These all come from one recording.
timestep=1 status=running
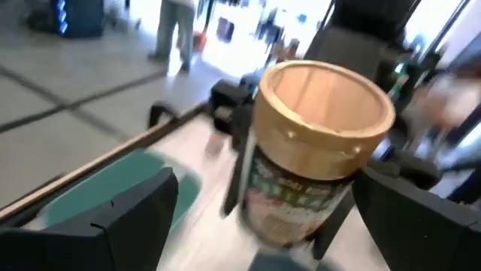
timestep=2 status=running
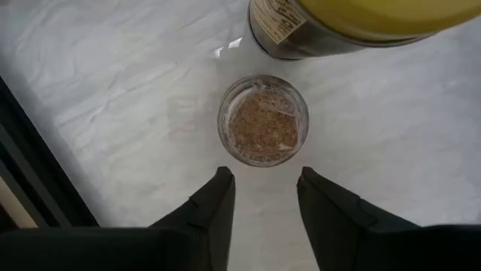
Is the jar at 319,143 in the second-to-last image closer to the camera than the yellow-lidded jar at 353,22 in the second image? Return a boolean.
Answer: False
